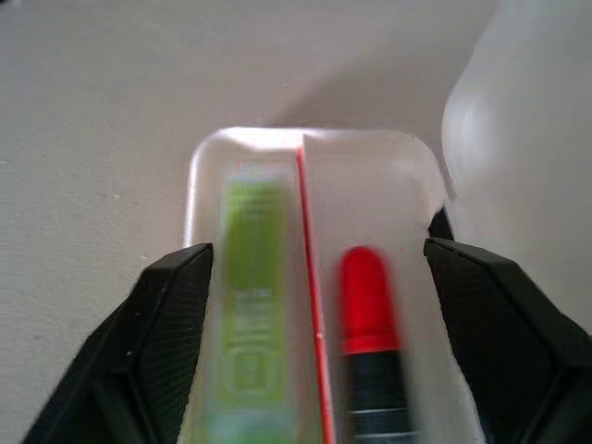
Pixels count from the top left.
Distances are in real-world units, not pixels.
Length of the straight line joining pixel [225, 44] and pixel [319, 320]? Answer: Approximately 148 mm.
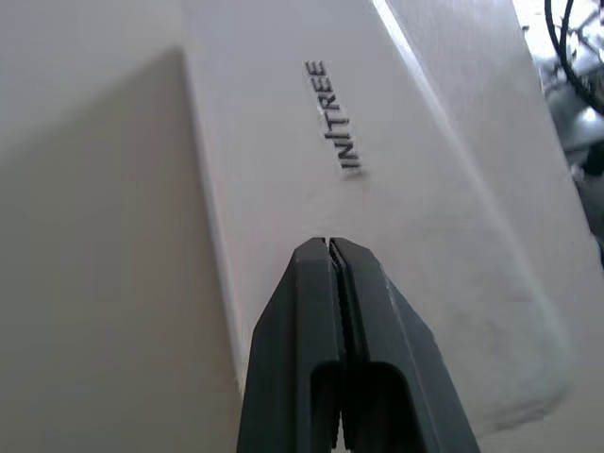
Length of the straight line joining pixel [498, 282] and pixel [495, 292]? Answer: Approximately 3 mm.
